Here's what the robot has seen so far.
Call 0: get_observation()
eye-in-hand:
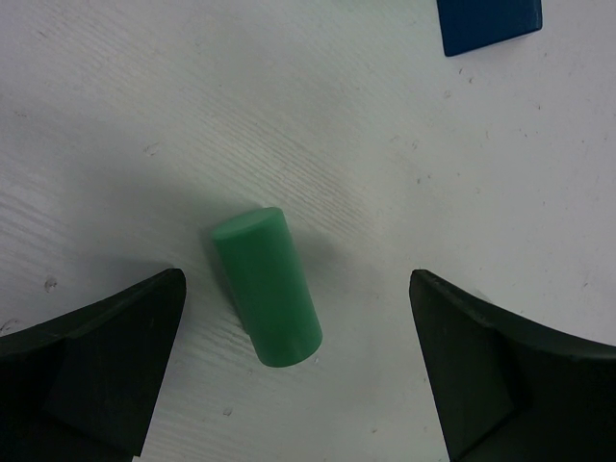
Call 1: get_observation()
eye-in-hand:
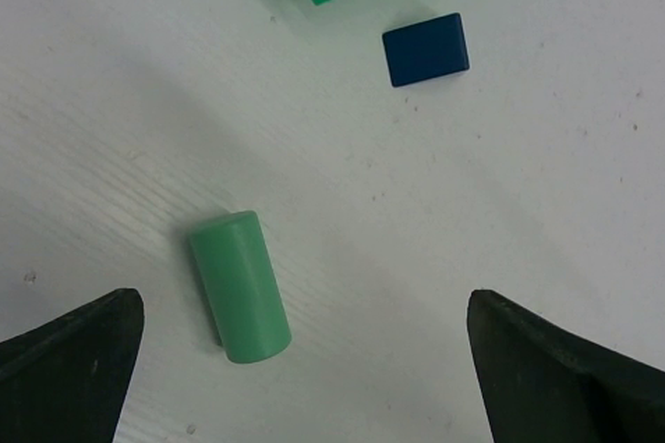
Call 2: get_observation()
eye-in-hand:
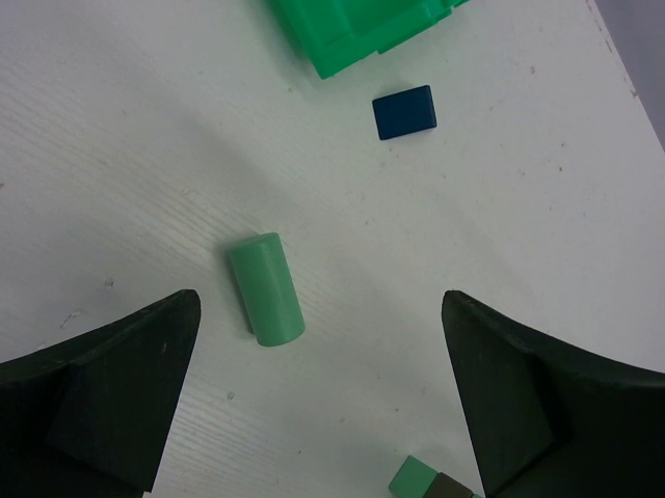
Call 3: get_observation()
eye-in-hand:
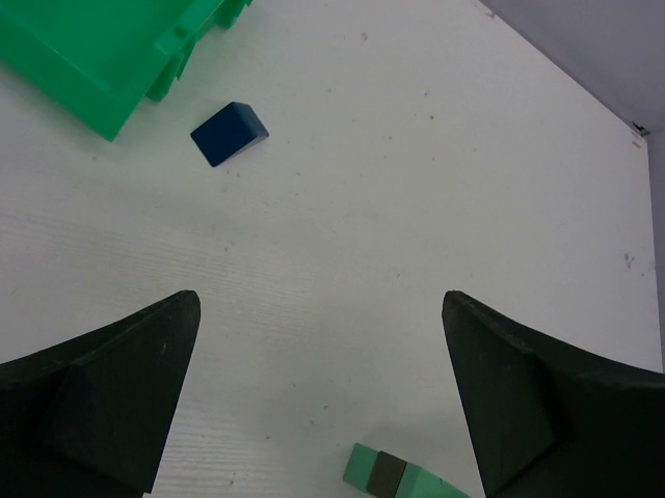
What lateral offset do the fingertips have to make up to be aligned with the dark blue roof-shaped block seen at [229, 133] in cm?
left 6.9 cm
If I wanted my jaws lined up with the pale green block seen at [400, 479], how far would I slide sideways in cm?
right 5.0 cm
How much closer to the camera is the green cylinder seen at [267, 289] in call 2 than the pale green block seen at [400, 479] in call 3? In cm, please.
5.8 cm
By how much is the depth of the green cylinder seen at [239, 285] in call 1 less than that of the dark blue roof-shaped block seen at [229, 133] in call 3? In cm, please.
7.3 cm
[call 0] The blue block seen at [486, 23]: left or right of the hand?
right
